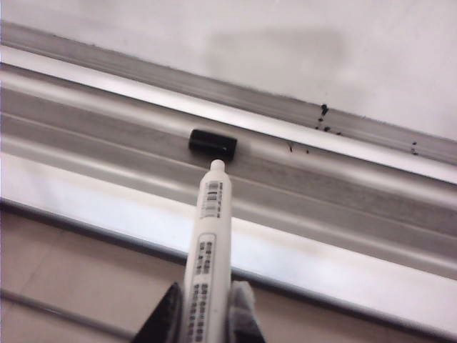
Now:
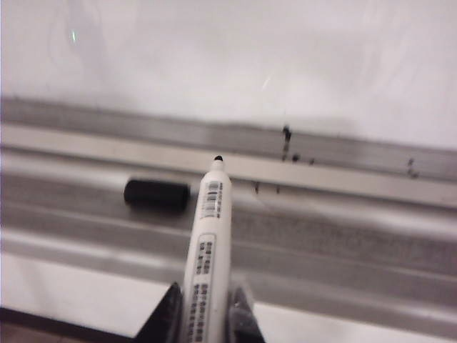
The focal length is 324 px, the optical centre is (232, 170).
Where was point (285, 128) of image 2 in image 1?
[324, 105]
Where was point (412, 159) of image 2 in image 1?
[416, 141]
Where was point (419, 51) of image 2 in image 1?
[441, 64]
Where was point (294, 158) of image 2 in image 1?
[325, 129]
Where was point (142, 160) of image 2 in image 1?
[201, 113]
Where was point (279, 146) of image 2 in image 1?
[315, 118]
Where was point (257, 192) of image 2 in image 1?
[291, 151]
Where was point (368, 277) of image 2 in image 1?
[367, 223]
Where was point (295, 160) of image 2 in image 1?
[326, 130]
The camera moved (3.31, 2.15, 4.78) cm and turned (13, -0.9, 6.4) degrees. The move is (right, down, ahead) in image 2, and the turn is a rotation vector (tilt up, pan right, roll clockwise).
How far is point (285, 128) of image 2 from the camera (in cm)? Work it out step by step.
Same point in image 1: (324, 105)
Lens distortion: small
Without the rotation = (324, 105) rotated by (-13, 0.9, -6.4) degrees = (324, 169)
Disparity in y = 169 - 128 = 41 px
Pixels from centre = 169 - 170 = -1 px
Depth = (focal length * move down - pixels from centre * move ahead) / disparity = (324 * 2.15 - (-1) * 4.78) / 41 = (696.6 - (-4.78)) / 41 = 701.38 / 41 = 17.1 cm
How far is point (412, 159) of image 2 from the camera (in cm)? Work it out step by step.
Same point in image 1: (416, 141)
Lens distortion: small
Without the rotation = (416, 141) rotated by (-13, 0.9, -6.4) degrees = (422, 194)
Disparity in y = 194 - 159 = 35 px
Pixels from centre = 194 - 170 = 24 px
Depth = (focal length * move down - pixels from centre * move ahead) / disparity = (324 * 2.15 - 24 * 4.78) / 35 = (696.6 - 114.72) / 35 = 581.88 / 35 = 16.6 cm
